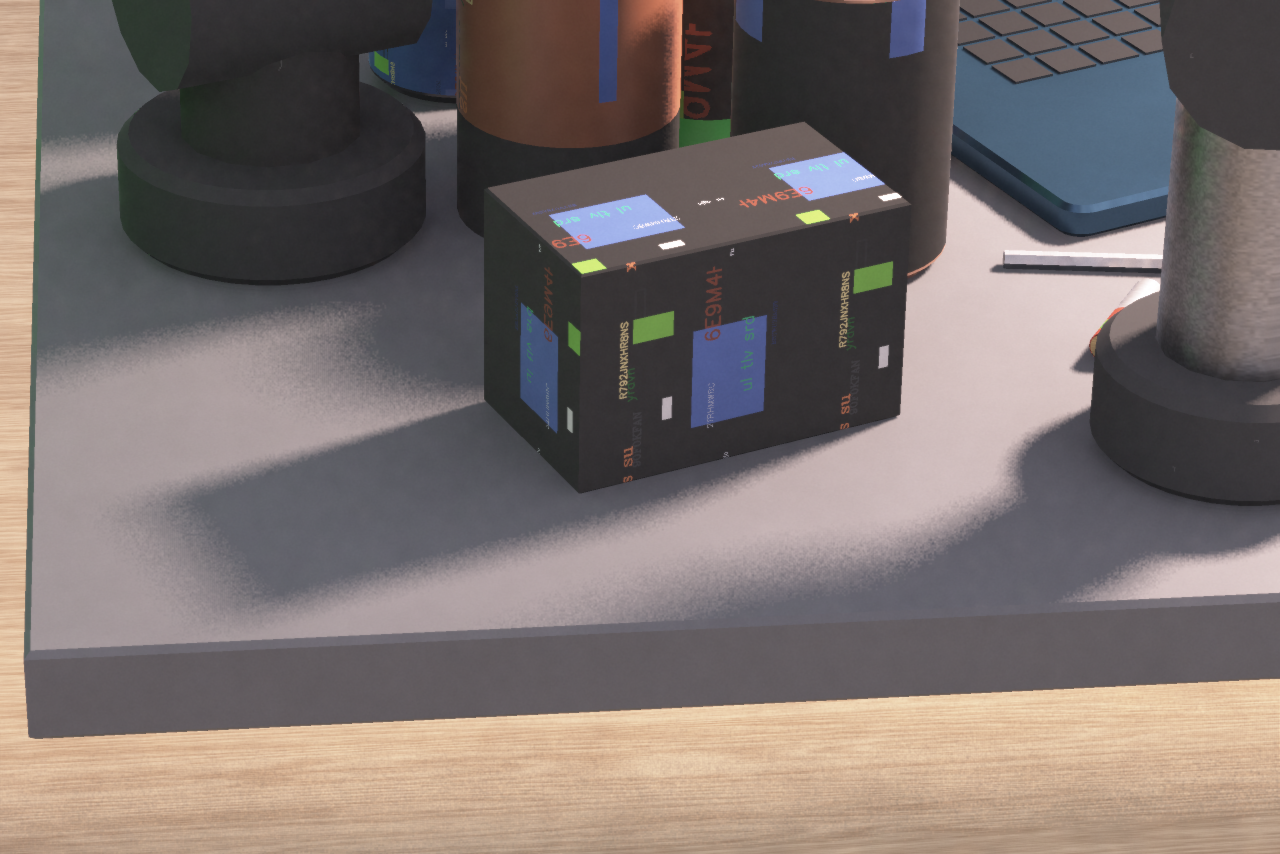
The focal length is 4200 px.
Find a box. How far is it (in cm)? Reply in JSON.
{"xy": [694, 304], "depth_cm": 126.1}
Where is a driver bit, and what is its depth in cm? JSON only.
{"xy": [1082, 261], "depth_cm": 140.8}
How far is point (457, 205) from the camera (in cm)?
144.2
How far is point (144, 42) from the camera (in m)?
1.382
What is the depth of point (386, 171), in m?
1.392
